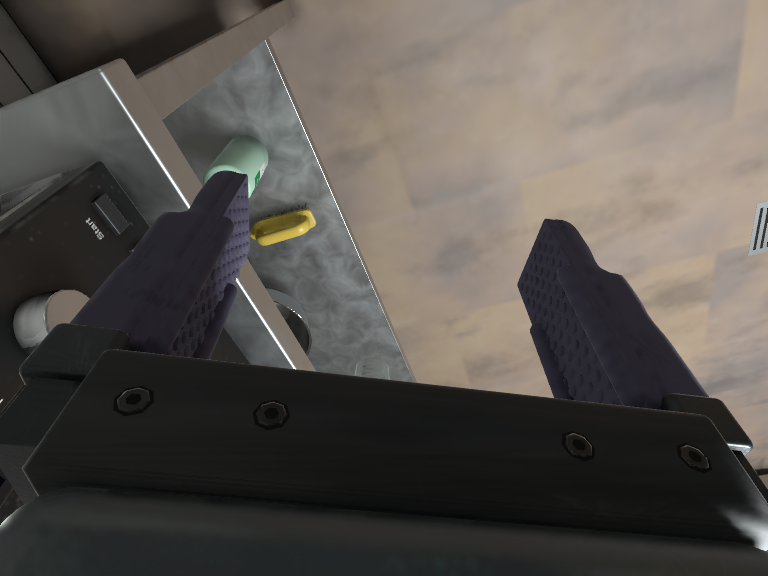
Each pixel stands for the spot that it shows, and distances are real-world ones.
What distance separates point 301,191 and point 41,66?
29.89 inches

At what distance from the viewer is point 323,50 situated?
1.135 metres

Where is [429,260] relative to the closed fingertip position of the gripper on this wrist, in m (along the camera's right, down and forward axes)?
(0.149, -0.073, 1.360)

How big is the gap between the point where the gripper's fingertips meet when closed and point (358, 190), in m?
1.243

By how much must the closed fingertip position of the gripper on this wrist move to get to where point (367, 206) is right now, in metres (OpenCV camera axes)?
(-0.054, -0.232, 1.241)

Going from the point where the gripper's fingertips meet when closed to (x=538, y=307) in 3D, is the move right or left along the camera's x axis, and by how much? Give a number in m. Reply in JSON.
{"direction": "right", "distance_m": 0.045}

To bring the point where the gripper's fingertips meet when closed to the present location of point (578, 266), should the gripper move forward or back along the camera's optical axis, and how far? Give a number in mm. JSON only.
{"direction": "back", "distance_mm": 26}

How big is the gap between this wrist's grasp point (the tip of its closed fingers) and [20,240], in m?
0.257

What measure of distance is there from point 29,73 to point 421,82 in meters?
0.962

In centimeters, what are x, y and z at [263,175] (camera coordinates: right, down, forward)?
(-27.0, -25.3, 101.8)

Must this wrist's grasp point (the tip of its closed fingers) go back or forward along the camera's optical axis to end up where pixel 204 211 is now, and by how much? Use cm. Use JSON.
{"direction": "back", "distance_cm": 3.5}

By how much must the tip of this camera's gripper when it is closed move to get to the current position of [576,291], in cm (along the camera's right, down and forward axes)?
(4.7, 1.9, -3.5)

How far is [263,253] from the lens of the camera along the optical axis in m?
1.143

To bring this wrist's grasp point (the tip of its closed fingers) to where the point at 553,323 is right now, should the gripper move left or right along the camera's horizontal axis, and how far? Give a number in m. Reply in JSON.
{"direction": "right", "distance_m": 0.046}

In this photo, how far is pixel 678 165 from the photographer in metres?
1.308

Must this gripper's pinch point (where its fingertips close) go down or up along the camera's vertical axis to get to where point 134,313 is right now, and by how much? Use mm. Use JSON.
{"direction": "down", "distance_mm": 23}

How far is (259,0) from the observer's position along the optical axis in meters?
1.072

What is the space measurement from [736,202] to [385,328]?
3.718 feet

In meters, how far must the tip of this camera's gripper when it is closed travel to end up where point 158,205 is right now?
0.325

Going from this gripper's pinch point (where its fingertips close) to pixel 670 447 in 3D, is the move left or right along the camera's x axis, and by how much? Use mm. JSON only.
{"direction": "right", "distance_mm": 39}
